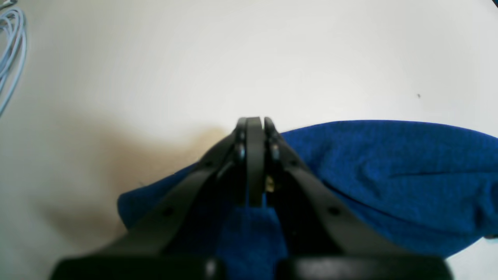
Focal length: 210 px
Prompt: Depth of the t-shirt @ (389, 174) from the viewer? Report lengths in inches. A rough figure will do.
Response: 6 in

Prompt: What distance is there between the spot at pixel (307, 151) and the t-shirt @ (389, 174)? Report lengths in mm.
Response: 56 mm

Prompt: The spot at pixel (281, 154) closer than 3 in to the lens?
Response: Nope

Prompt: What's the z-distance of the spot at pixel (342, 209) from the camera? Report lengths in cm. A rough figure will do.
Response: 6 cm

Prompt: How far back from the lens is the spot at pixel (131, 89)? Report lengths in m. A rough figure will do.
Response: 0.19 m

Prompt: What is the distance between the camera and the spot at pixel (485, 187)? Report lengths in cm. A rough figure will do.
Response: 13 cm

